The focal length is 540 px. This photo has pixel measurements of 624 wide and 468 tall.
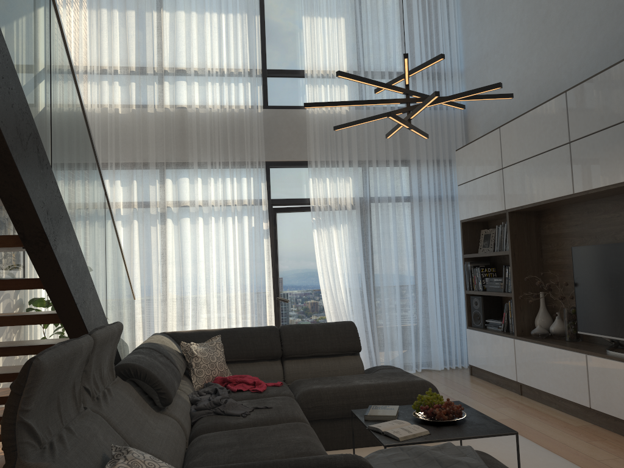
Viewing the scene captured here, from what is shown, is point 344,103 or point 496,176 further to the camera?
point 496,176

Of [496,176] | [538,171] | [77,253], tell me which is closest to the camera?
[77,253]

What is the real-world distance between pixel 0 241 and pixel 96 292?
29.8 inches

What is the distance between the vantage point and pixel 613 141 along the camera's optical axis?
3614 millimetres

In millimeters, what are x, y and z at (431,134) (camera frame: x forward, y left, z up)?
(6457, -1431, 1183)

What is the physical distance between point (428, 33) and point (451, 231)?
2.40 meters

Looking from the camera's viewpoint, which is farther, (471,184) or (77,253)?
(471,184)

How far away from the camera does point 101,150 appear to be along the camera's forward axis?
586cm

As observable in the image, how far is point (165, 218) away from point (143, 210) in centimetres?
27

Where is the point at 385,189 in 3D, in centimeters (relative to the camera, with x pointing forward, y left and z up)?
(621, -84, 51)

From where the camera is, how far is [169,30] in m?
6.01

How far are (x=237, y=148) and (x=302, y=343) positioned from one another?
2593mm

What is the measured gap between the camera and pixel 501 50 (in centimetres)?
567

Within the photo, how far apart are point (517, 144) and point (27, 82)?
13.1 ft

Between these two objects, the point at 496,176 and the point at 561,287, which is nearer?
the point at 561,287

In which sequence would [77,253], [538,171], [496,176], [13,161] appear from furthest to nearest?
1. [496,176]
2. [538,171]
3. [77,253]
4. [13,161]

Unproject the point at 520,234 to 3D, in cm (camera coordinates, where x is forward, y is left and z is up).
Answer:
(501, -193, 0)

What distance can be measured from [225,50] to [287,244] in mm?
2316

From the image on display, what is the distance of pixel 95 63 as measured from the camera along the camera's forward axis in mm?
5787

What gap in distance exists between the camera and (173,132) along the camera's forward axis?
591 cm

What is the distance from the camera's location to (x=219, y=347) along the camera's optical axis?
4.10m

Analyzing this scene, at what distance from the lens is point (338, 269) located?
6050 millimetres

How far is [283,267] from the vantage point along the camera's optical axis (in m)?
6.46
